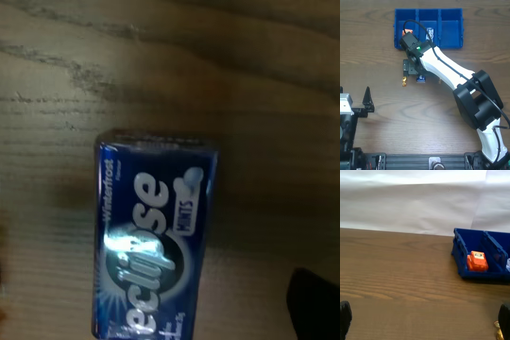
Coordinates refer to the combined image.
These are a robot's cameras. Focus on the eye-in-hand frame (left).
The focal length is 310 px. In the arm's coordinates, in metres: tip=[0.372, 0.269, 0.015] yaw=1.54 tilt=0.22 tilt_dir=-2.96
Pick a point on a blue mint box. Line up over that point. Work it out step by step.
Blue mint box: pixel (150, 251)
Where the gripper would land: (145, 259)
Gap right in the picture ~ 0.001 m
Gap up in the picture ~ 0.004 m
Picture right, in the arm's axes = (cos(yaw), sin(yaw)) = (cos(1.54), sin(1.54)) = (0.031, 1.000)
Picture up, in the arm's axes = (-sin(yaw), cos(yaw)) = (-1.000, 0.031)
Move = gap right * picture right + gap up * picture up = 0.001 * (0.031, 1.000) + 0.004 * (-1.000, 0.031) = (-0.004, 0.001) m
Goal = tip + move = (0.372, 0.269) + (-0.004, 0.001) = (0.368, 0.270) m
Distance to move = sqrt((-0.004)**2 + 0.001**2) = 0.004 m
Already lined up (within 0.02 m)? 0.004 < 0.02, so yes
